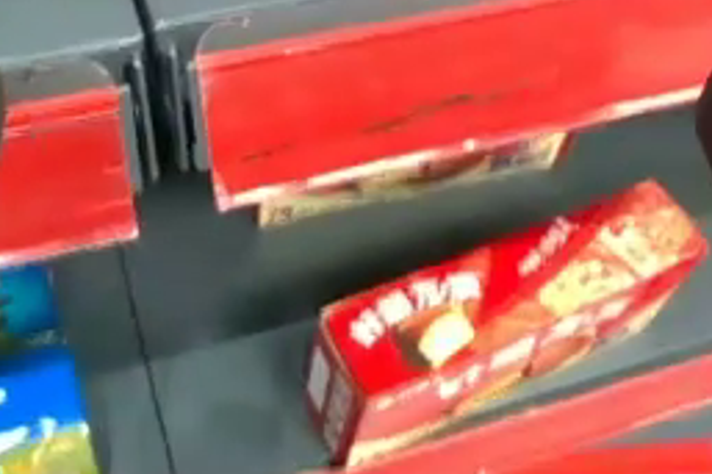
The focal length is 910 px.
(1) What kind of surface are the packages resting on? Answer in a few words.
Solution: A dark grey shelf
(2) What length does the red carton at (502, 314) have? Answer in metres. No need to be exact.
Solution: 0.20m
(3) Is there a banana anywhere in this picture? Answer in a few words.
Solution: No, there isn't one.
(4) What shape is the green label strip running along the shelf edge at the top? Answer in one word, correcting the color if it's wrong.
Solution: Red
